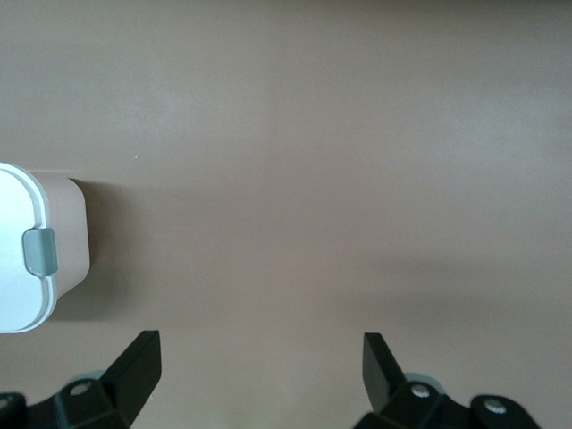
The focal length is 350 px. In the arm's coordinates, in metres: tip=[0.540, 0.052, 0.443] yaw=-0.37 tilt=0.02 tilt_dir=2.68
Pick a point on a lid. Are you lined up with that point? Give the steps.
Lid: at (29, 259)
Going straight down, the gripper lands at: (285, 221)
Error right in the image ≈ -0.326 m
Error up in the image ≈ -0.026 m
Image right, in the arm's axes = (cos(yaw), sin(yaw)) = (cos(-0.37), sin(-0.37)) = (0.932, -0.362)
Image up, in the arm's axes = (-sin(yaw), cos(yaw)) = (0.362, 0.932)
Move = error right × image right + error up × image up = -0.326 × (0.932, -0.362) + (-0.026) × (0.362, 0.932) = (-0.313, 0.094) m
New position = tip + move = (0.540, 0.052) + (-0.313, 0.094) = (0.227, 0.146) m
Length of the move = √((-0.313)² + 0.094²) = 0.327 m
Lined up (within 0.02 m)? 0.327 ≥ 0.02, so no
